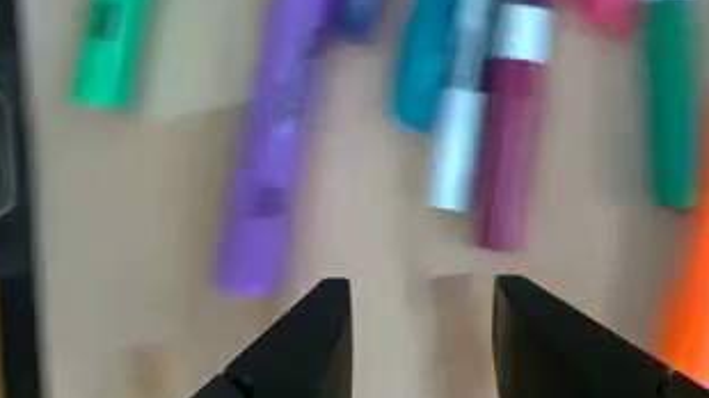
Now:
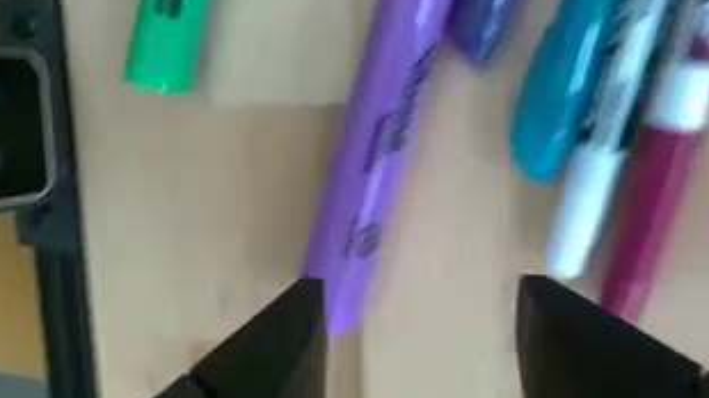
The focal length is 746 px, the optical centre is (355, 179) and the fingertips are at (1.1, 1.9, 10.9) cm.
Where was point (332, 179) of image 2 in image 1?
[246, 157]
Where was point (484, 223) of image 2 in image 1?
[377, 176]
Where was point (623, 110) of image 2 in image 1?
[475, 56]
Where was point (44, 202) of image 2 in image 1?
[0, 224]
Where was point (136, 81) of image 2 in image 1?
[77, 96]
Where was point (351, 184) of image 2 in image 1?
[258, 151]
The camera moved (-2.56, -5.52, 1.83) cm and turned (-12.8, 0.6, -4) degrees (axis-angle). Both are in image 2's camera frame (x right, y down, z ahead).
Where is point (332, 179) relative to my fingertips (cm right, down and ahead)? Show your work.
In image 1: (246, 157)
Lens distortion: small
With the camera's turn undone = (246, 157) rotated by (12.8, -0.6, 4) degrees = (242, -22)
Parallax in y = -22 - 179 = -201 px
Pixels from centre = -22 - 179 = -201 px
Depth = (focal length × move down - pixels from centre × move ahead) / parallax = (746 × (-5.52) - (-201) × 1.83) / (-201) = (-4117.92 - (-367.83)) / (-201) = -3750.09 / (-201) = 18.7 cm
Right of the camera = (x - centre x) × depth / focal length = (332 - 355) × 18.7 / 746 = -0.6 cm
Down from the camera = (y - centre y) × depth / focal length = (179 - 179) × 18.7 / 746 = 0.0 cm
Offset = (right, down, depth) - fingertips = (-0.6, 0.0, 18.7) - (1.1, 1.9, 10.9) = (-1.7, -1.9, 7.8) cm
Would closing now pinch that exact spot? no
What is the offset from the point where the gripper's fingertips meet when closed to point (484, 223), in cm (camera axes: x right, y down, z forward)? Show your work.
In image 1: (377, 176)
Lens distortion: small
With the camera's turn undone = (377, 176) rotated by (12.8, -0.6, 4) degrees = (376, 8)
Parallax in y = 8 - 223 = -215 px
Pixels from centre = 8 - 179 = -171 px
Depth = (focal length × move down - pixels from centre × move ahead) / parallax = (746 × (-5.52) - (-171) × 1.83) / (-215) = (-4117.92 - (-312.93)) / (-215) = -3804.99 / (-215) = 17.7 cm
Right of the camera = (x - centre x) × depth / focal length = (484 - 355) × 17.7 / 746 = 3.1 cm
Down from the camera = (y - centre y) × depth / focal length = (223 - 179) × 17.7 / 746 = 1.0 cm
Offset = (right, down, depth) - fingertips = (3.1, 1.0, 17.7) - (1.1, 1.9, 10.9) = (2.0, -0.9, 6.8) cm
Would closing now pinch that exact spot? no
